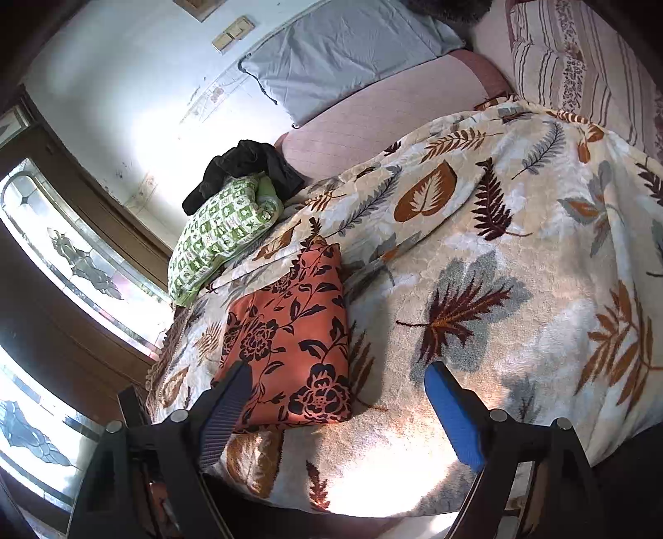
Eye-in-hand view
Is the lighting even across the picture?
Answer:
No, there are bright, washed-out patches on the wall, the door glass and part of the blanket, while other areas are dark.
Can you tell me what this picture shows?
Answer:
A robot gripper reaches toward a bed covered with a leaf-patterned blanket, with folded patterned fabrics, a dark crumpled cloth and pillows on it.
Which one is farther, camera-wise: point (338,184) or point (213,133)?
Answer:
point (213,133)
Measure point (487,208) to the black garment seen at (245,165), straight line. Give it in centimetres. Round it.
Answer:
71
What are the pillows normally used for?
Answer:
They are normally used to support the head while resting or sleeping.
